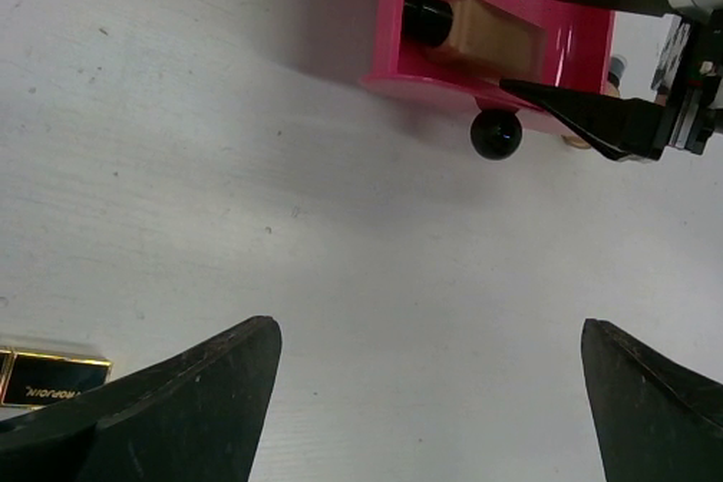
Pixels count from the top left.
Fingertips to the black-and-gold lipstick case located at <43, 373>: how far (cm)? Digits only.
18.6
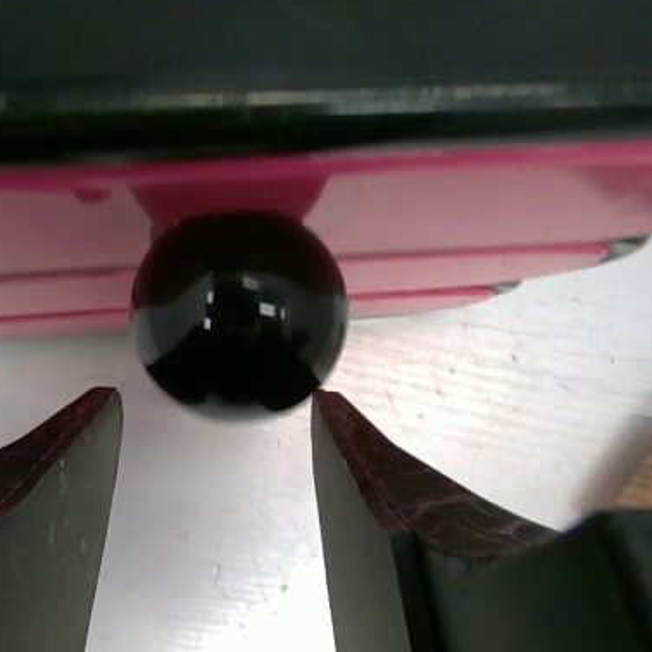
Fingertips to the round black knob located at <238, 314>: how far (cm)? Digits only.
6.1
